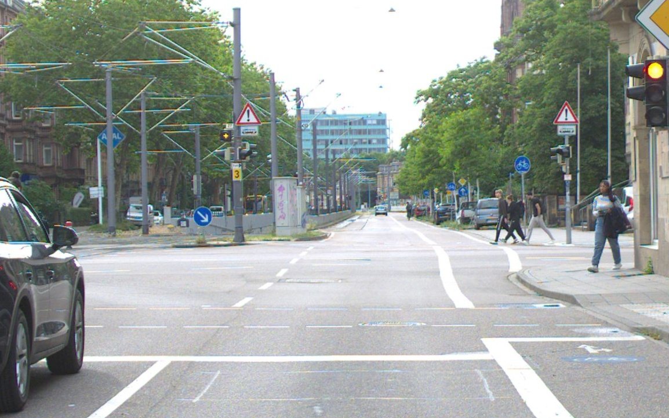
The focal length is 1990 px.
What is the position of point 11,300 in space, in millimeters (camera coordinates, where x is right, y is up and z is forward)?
(-2156, -609, 13331)

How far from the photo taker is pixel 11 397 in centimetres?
1357

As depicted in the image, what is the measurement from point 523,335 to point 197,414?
7237 mm

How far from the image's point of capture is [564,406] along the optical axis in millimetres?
14023

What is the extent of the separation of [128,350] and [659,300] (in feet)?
31.7

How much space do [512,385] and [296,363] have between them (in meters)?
2.66

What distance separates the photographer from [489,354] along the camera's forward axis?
18055mm

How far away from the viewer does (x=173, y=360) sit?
57.6 feet

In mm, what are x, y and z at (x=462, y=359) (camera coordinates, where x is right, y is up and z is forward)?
(1141, -1331, 17626)

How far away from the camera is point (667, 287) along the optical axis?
93.0 ft

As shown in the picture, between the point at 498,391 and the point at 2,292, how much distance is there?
158 inches

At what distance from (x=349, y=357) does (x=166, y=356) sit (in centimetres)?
169

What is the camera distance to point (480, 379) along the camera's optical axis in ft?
52.1

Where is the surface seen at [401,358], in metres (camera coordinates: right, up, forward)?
(0.61, -1.34, 17.92)

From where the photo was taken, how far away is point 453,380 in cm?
1599

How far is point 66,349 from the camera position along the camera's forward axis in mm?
15059

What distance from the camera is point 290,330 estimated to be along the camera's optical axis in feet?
70.5

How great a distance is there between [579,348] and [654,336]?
1.56 meters
